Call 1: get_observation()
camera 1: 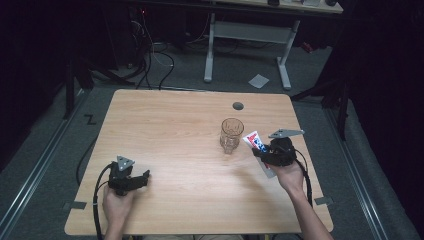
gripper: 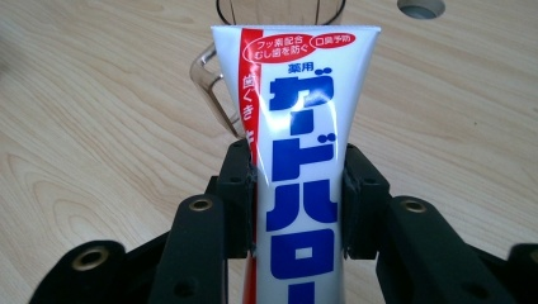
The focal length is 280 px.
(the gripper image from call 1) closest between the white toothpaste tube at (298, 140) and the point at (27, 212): The white toothpaste tube at (298, 140)
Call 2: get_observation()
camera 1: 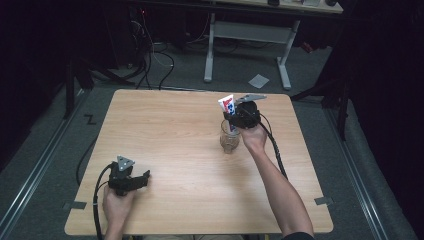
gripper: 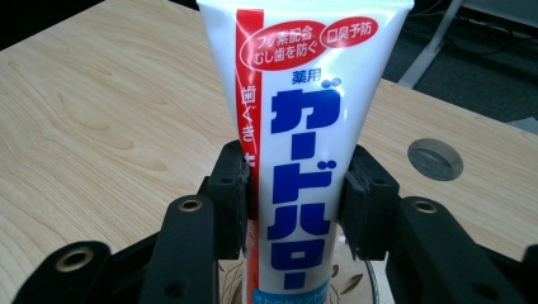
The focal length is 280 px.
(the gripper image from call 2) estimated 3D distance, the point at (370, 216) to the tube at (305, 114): 3.3 centimeters
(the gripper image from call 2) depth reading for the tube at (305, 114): 7.6 centimeters
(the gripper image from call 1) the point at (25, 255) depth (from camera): 20.2 centimeters
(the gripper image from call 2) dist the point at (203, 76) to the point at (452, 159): 28.6 centimeters
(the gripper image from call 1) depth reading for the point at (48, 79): 29.0 centimeters
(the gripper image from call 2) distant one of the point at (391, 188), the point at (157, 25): The point at (157, 25)
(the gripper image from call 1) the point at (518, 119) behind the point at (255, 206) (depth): 14.0 centimeters
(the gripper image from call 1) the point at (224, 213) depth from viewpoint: 6.9 centimeters
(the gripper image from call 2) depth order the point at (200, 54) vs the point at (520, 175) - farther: The point at (200, 54)
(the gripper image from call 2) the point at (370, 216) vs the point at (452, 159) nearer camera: The point at (370, 216)
